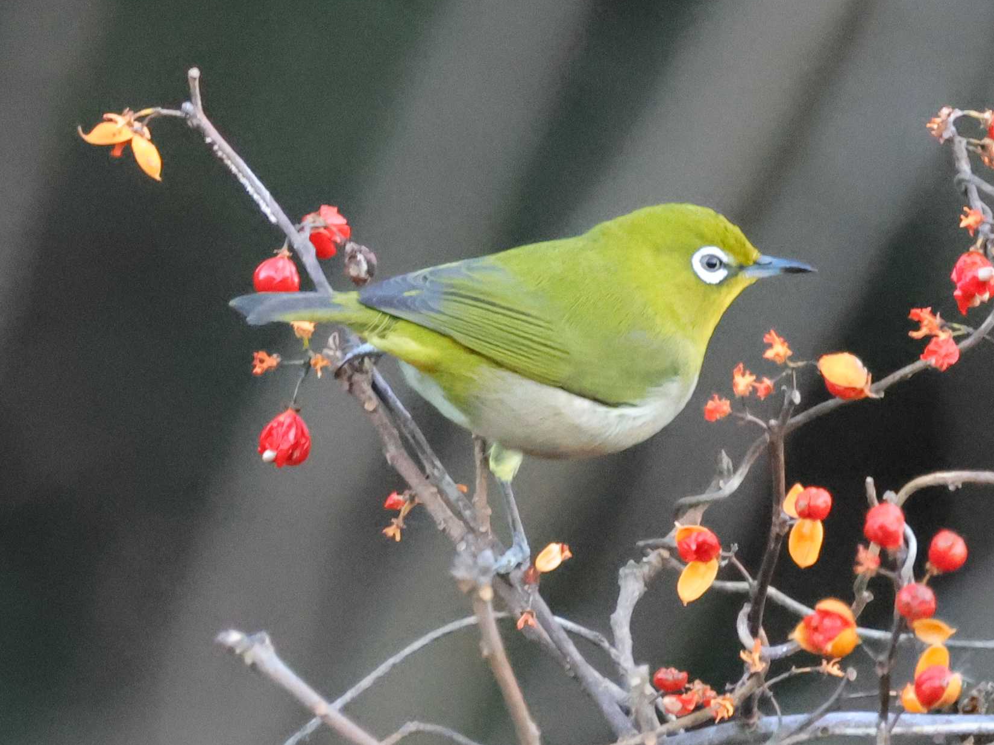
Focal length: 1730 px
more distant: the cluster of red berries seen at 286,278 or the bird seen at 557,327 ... bird
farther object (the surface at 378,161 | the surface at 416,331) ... surface at 378,161
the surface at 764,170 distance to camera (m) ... 0.41
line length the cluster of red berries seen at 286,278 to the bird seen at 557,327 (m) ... 0.07
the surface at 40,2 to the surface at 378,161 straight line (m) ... 0.08
